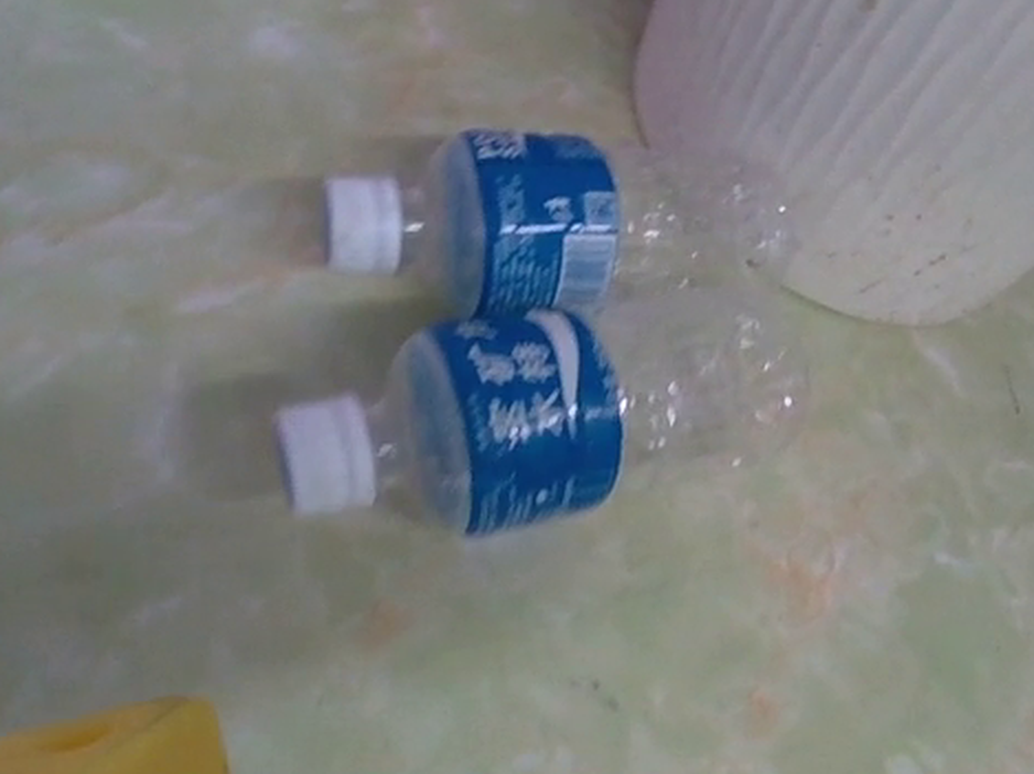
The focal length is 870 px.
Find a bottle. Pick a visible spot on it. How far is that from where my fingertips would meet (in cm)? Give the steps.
Where the fingertips would meet: at (651, 689), depth ≈ 9.5 cm
Bottle: at (512, 420), depth ≈ 22.9 cm
Ahead = object depth - fingertip depth = 22.9 - 9.5 = 13.4 cm
Right of the fingertips ≈ -3.5 cm
Down from the fingertips ≈ -2.9 cm
Straight-line distance = √(ahead² + right² + down²) = √(13.4² + (-3.5)² + (-2.9)²) = 14.1 cm
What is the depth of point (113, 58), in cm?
31.2
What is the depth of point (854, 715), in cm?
29.2
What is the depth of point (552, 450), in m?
0.236
